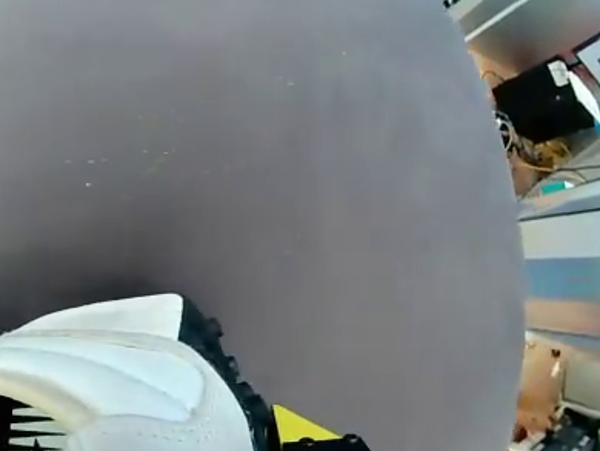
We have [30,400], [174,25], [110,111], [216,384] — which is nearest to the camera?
[30,400]

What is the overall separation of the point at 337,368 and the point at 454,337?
114 mm

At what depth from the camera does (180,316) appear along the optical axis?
0.106 m

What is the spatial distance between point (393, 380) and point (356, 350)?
44mm

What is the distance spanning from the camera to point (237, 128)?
20.2 cm

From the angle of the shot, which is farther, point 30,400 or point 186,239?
point 186,239

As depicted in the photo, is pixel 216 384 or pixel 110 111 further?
pixel 110 111

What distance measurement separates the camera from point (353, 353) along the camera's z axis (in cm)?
20.6

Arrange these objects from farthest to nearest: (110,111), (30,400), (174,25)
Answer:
(174,25) → (110,111) → (30,400)

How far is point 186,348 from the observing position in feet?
0.274

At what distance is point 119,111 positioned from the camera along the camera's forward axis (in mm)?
177

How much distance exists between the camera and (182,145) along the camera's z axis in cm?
18.8

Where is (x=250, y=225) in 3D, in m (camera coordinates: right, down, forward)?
(-0.030, 0.000, 0.195)

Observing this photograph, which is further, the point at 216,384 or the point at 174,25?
the point at 174,25

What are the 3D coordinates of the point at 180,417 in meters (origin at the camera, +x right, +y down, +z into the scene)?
(-0.026, 0.044, 0.061)

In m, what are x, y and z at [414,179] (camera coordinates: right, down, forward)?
(0.091, -0.039, 0.246)

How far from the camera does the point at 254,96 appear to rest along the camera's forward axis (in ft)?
0.690

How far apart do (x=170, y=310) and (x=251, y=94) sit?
159 millimetres

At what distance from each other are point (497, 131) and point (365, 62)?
0.175 metres

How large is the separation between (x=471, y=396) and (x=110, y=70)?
1.302 ft

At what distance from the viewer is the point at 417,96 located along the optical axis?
0.266 m

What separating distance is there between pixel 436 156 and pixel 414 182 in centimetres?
4.1

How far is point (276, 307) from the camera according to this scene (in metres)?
0.193
